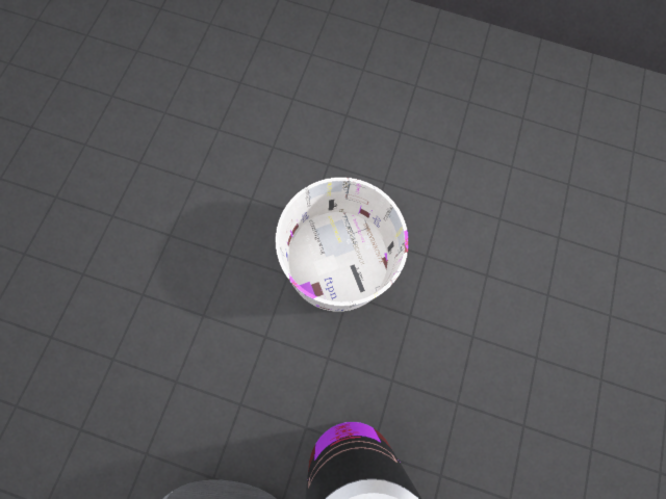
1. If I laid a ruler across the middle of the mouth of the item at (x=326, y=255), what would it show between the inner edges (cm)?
8.6
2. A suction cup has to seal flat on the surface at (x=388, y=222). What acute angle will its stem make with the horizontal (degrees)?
0
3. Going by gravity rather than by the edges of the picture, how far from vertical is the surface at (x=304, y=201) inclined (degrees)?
0
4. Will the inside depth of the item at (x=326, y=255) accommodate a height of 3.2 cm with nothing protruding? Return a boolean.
true
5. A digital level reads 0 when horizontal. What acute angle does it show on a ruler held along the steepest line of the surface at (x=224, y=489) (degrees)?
90
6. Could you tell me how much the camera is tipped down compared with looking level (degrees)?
76
